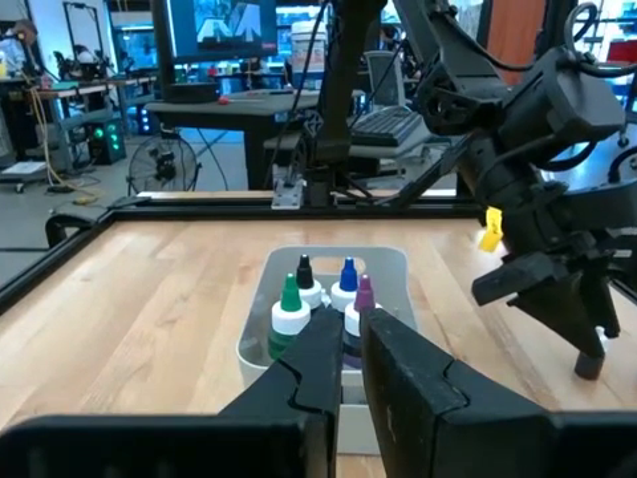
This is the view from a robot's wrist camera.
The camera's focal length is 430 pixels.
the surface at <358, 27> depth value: 576 mm
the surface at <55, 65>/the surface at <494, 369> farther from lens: The surface at <55, 65>
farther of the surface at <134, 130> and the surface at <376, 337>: The surface at <134, 130>
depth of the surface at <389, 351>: 80 mm
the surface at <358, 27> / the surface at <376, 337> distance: 575 mm
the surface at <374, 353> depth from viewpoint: 90 mm
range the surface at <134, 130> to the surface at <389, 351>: 5457 mm
